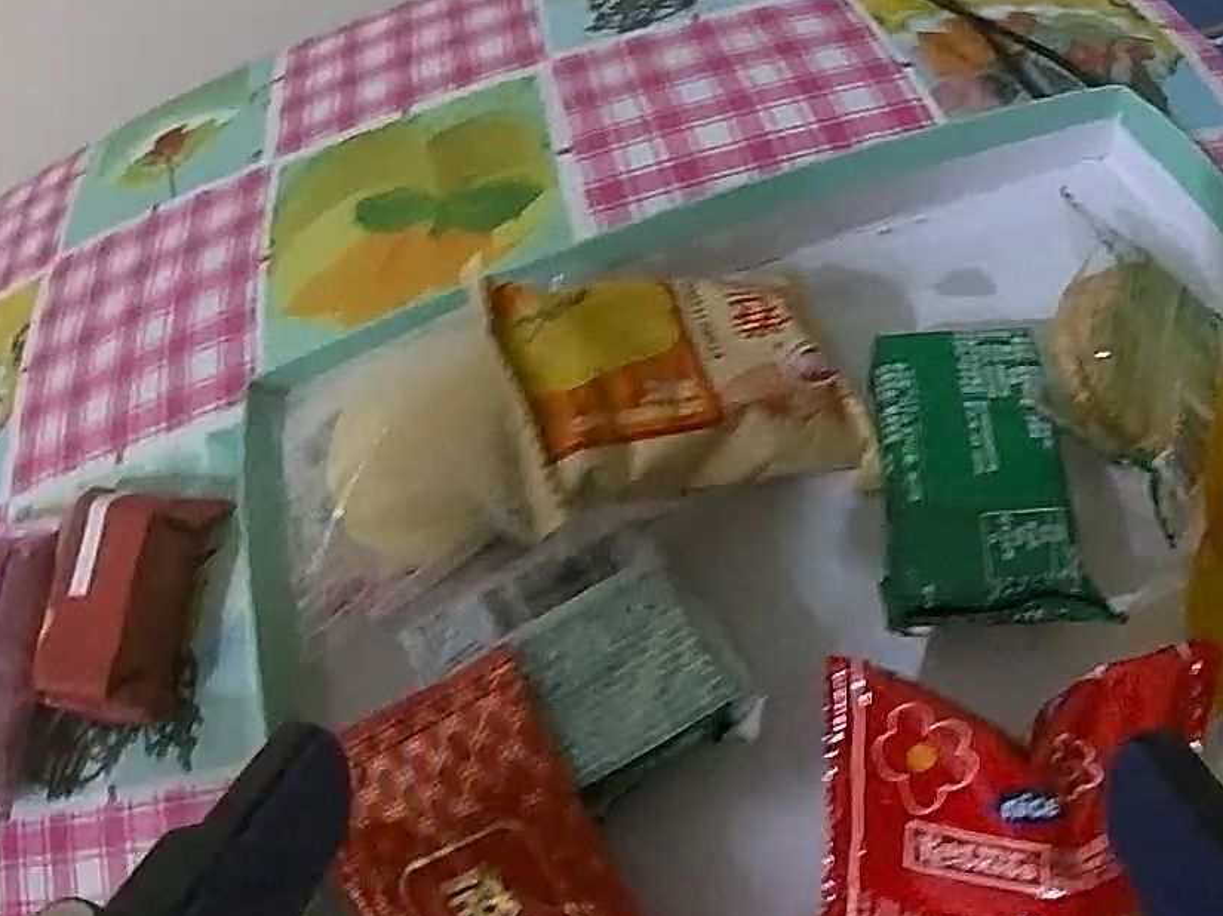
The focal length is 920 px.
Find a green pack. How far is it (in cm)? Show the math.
Pixel: (979, 501)
Edges: (881, 486), (1066, 471)
Size in pixels = √((1066 - 881)² + (486 - 471)²) = 186 px
Actual size ≈ 4.3 cm
Distance = focal length · actual size / size in pixels = 920 · 4.3 / 186 = 21.3 cm
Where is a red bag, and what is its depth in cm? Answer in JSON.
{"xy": [971, 842], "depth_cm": 14.7}
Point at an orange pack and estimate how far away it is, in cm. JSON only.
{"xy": [675, 383], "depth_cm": 18.8}
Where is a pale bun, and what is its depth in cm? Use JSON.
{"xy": [408, 457], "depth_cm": 20.3}
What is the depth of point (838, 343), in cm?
25.2
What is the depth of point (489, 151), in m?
0.308
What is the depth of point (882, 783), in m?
0.160
